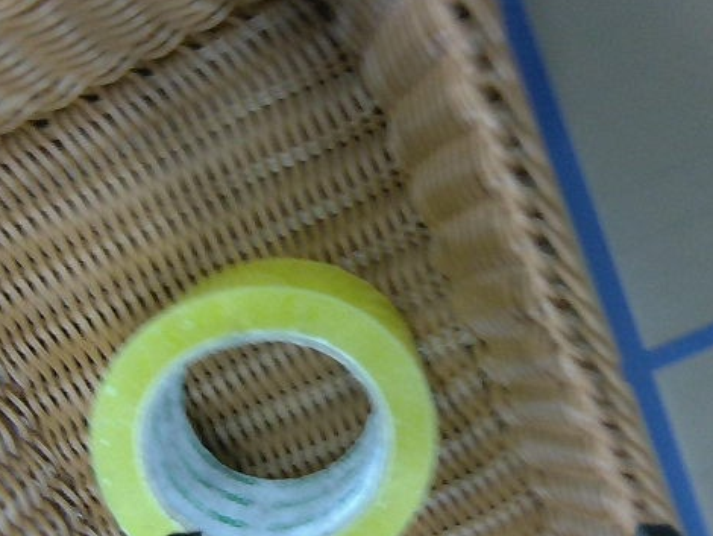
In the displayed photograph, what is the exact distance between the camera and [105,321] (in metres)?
0.274

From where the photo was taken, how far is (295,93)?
0.257 meters

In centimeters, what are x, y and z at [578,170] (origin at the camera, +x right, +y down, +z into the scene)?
(8.5, -3.7, 26.9)

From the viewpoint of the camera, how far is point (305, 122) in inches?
10.18

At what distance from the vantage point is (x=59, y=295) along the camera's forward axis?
271mm

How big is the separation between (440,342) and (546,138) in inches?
3.44

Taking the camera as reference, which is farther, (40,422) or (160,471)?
(40,422)

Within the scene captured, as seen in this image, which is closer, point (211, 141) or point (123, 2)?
point (123, 2)

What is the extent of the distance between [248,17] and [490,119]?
104mm

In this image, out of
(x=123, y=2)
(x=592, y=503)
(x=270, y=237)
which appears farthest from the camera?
(x=270, y=237)

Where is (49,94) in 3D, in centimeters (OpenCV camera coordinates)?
(-10.8, -6.0, 24.9)

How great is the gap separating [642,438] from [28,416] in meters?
0.229

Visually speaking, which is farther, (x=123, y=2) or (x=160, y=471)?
(x=160, y=471)

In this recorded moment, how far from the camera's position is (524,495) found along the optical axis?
0.940ft

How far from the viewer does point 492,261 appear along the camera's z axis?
228 millimetres

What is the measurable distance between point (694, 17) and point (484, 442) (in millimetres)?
179

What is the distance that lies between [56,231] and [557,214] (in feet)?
0.598

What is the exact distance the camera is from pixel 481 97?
7.77 inches

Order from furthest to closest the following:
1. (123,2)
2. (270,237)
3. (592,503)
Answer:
(270,237)
(592,503)
(123,2)

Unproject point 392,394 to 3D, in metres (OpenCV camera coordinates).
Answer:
(0.011, 0.040, 0.222)

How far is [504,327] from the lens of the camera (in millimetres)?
244

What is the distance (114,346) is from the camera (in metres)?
0.275

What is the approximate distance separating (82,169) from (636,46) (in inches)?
8.23
